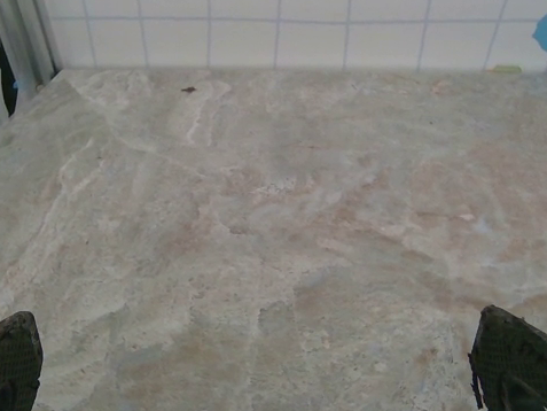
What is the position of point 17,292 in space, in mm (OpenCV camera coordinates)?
(-139, 47, 238)

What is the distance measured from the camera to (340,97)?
40.6cm

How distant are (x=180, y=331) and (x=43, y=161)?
0.194m

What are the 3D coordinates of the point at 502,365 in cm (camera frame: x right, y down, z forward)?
(4.3, 3.0, 8.8)

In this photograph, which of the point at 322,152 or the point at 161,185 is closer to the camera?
the point at 161,185

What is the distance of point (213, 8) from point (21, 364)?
43.8 cm

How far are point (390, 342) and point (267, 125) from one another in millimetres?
207

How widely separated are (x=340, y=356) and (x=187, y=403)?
7.1cm

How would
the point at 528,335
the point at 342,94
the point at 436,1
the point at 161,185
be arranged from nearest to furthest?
the point at 528,335 < the point at 161,185 < the point at 342,94 < the point at 436,1

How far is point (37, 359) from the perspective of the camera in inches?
3.70

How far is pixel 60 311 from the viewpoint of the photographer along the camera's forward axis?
0.229 meters

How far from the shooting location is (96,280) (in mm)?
245

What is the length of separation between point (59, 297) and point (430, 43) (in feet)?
1.403

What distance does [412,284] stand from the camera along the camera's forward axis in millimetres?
245

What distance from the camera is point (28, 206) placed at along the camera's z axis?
291mm

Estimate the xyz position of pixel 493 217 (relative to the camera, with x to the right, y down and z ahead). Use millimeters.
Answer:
(136, 7, 284)

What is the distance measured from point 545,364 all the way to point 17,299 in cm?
24.0

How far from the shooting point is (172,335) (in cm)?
21.9

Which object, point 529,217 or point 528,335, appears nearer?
point 528,335

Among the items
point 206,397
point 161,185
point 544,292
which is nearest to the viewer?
point 206,397

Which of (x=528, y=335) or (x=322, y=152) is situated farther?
(x=322, y=152)

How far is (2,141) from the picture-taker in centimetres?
35.0

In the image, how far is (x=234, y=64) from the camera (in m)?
0.496
